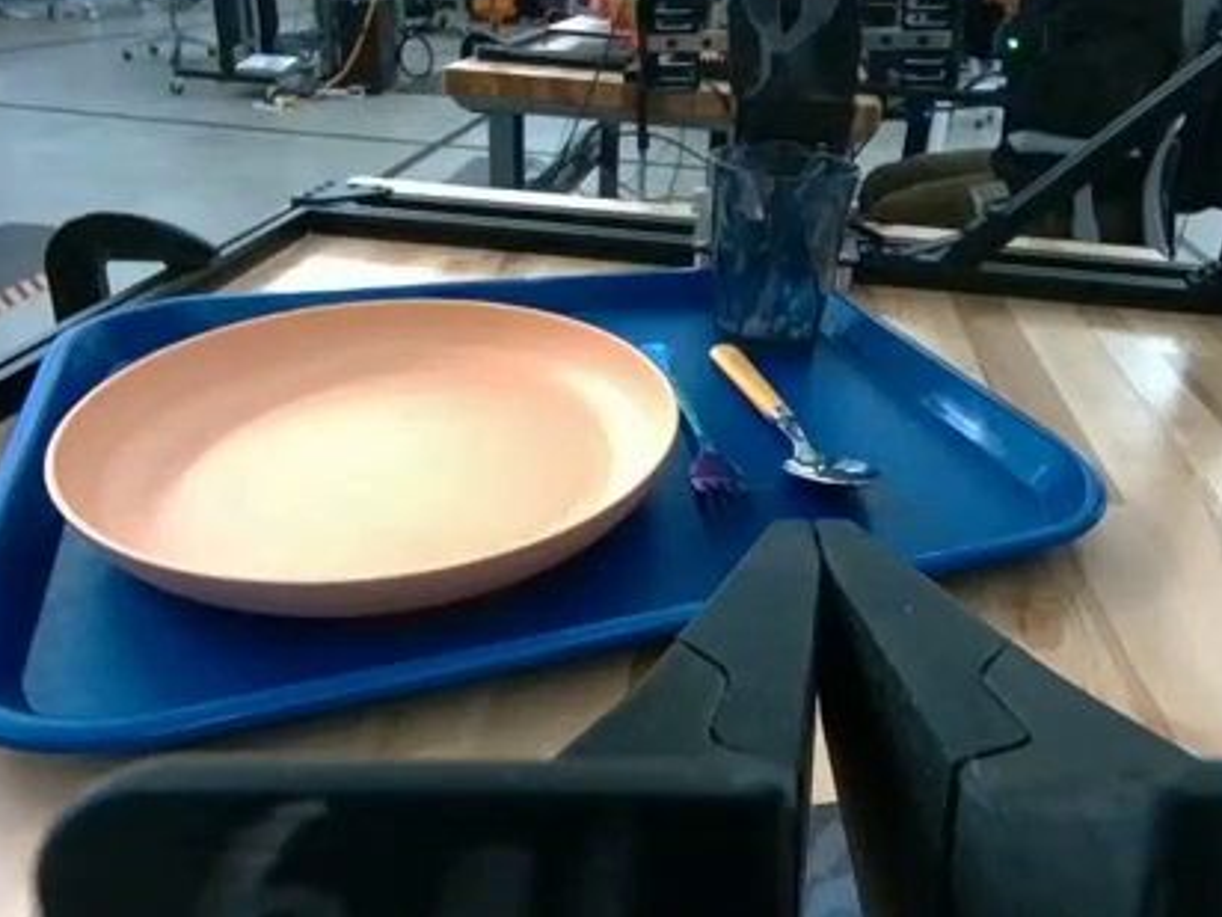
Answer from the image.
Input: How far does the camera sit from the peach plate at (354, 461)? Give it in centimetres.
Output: 43.5cm
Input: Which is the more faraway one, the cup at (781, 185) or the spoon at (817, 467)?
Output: the cup
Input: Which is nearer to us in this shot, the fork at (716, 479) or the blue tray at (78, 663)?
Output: the blue tray
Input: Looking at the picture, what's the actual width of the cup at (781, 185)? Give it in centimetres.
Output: 7.9cm
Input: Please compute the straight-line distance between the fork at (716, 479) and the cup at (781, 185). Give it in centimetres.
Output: 19.7cm
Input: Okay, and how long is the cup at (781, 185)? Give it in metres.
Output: 0.120m
